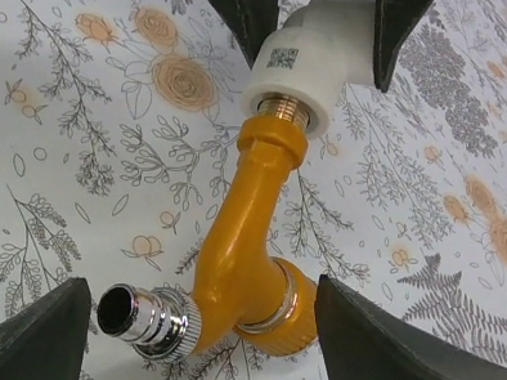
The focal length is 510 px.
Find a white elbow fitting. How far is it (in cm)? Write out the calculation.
Pixel: (310, 61)
Endpoints: (263, 42), (372, 76)
Size in the image = sqrt((372 - 263)^2 + (76 - 42)^2) = 114 px
Actual size ≈ 4.5 cm
Depth = focal length * actual size / size in the image = 510 * 4.5 / 114 = 20.1 cm
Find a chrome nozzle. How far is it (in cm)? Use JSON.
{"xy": [147, 316], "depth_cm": 14.2}
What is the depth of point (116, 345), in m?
0.201
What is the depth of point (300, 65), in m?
0.187
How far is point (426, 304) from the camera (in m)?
0.295
